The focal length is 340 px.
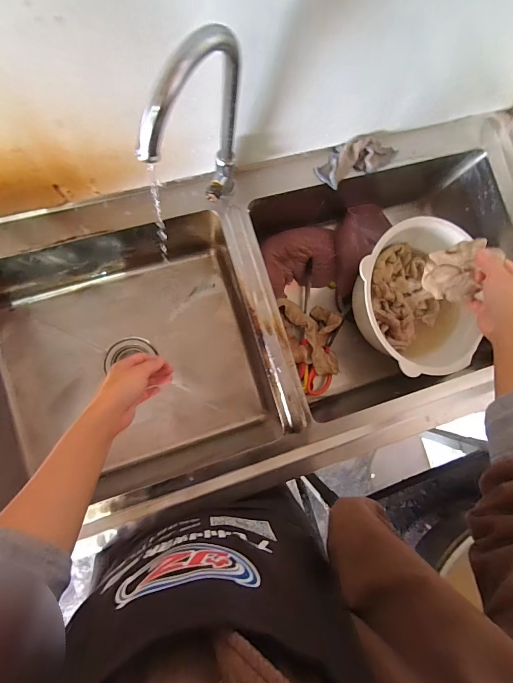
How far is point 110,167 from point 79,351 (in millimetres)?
395

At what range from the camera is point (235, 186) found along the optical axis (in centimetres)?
59.0

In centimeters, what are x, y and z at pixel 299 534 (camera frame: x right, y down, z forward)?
(5.2, 23.7, 41.6)

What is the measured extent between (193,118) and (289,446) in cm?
52.5

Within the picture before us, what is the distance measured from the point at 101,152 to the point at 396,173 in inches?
24.10

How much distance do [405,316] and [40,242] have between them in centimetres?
71.1

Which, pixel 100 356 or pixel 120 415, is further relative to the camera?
pixel 100 356

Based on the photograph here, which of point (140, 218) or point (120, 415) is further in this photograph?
point (140, 218)

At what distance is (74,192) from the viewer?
0.526 meters

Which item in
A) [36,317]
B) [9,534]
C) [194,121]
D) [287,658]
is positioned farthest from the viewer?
[36,317]

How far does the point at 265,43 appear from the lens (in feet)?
1.287

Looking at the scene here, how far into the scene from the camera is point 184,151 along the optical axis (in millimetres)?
523

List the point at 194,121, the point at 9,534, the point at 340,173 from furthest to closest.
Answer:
the point at 340,173
the point at 194,121
the point at 9,534

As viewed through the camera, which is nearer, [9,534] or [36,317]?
[9,534]

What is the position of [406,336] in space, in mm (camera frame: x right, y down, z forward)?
(324, -11, 732)

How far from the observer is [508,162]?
0.674m

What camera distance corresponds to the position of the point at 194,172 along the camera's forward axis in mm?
554

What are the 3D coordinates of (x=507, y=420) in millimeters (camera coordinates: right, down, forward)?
(241, 76, 326)

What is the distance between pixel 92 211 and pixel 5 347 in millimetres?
359

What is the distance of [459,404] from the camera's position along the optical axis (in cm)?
59.1

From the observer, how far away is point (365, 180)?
0.786m

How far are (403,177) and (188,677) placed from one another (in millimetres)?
875

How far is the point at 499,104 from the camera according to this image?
2.161ft
